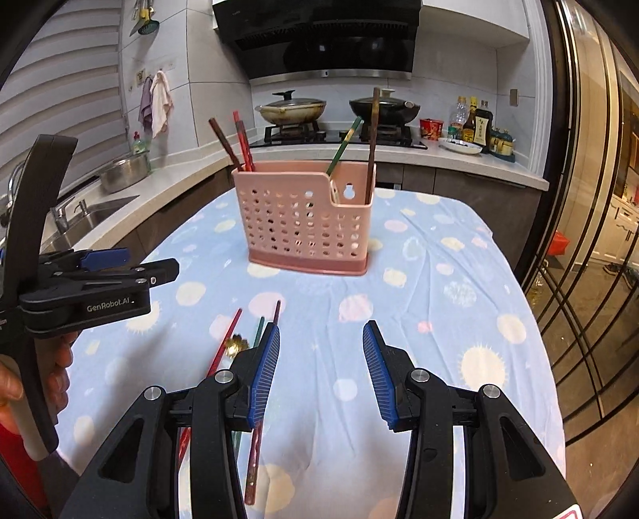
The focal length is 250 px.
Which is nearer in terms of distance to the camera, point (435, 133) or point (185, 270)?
point (185, 270)

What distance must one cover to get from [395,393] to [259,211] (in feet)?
0.972

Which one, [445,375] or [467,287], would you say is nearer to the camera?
[445,375]

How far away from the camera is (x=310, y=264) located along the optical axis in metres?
0.353

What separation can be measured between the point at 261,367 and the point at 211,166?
2.900 feet

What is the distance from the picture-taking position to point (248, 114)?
47.19 inches

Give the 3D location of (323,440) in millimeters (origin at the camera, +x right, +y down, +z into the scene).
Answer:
(2, 148, 176)

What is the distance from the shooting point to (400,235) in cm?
42.9

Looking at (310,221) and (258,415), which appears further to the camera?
(310,221)

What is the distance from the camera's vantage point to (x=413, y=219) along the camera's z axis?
0.477 meters

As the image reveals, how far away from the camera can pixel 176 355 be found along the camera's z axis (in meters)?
0.243

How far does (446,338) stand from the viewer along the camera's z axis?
0.827ft

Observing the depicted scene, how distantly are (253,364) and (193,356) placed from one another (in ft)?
0.682

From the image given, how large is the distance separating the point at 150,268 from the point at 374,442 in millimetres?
226

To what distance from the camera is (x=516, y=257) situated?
889 mm

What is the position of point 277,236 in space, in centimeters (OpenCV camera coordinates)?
(-6.0, -4.4, 33.8)

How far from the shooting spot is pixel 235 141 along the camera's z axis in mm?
1122

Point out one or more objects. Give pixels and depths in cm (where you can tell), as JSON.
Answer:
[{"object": "pink perforated utensil holder", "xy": [308, 224], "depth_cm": 31.5}, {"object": "green chopstick", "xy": [258, 329]}, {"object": "brown chopstick", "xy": [256, 451], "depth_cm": 16.5}, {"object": "gold flower-bowl spoon", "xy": [236, 344]}]
